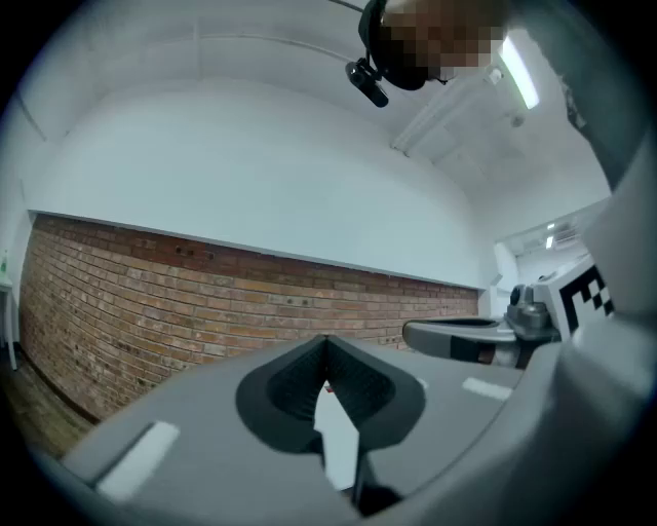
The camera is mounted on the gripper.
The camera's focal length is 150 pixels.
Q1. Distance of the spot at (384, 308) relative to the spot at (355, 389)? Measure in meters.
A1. Roughly 1.012 m in a straight line.

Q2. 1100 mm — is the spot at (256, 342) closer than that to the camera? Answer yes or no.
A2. yes

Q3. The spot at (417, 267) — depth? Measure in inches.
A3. The camera is 39.5 in from the spot at (417, 267).

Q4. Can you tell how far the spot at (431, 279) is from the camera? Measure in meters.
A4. That's 1.062 m.

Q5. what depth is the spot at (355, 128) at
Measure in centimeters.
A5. I'd say 114.9 cm.

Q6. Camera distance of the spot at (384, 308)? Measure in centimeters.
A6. The camera is 99.0 cm from the spot at (384, 308).

